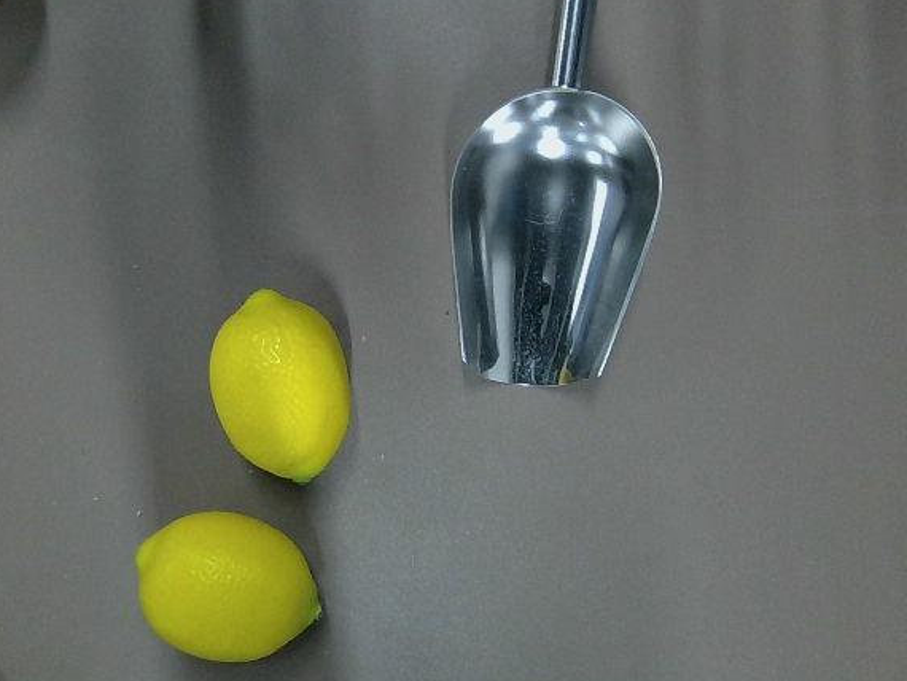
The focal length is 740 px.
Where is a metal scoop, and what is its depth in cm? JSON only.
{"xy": [557, 234], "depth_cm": 35.0}
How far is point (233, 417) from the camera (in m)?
0.337
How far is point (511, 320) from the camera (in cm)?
36.6
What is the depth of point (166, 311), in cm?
38.7
